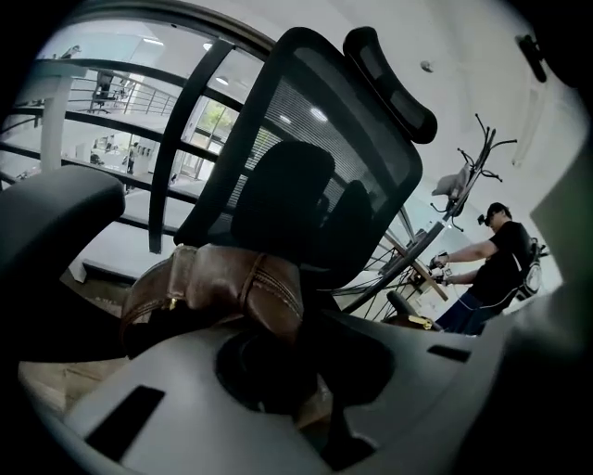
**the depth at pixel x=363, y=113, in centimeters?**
22.6 cm

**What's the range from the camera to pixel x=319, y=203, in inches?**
10.7 in

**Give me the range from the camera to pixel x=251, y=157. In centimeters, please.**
19.0 cm

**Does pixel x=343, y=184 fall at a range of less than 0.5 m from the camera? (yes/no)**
yes

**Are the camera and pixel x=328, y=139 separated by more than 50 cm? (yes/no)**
no

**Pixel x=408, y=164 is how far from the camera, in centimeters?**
32.3 cm

